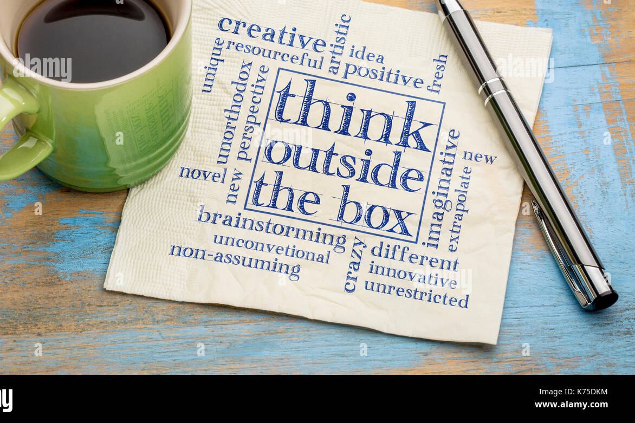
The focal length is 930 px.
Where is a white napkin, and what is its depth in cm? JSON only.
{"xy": [351, 183], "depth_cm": 35.5}
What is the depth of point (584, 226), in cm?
35.9
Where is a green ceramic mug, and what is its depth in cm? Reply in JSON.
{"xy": [91, 110], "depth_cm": 30.0}
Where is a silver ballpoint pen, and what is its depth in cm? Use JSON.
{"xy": [528, 160], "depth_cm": 35.5}
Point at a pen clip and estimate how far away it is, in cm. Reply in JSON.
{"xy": [560, 256], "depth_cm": 35.0}
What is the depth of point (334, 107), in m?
0.364
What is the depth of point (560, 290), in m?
0.349
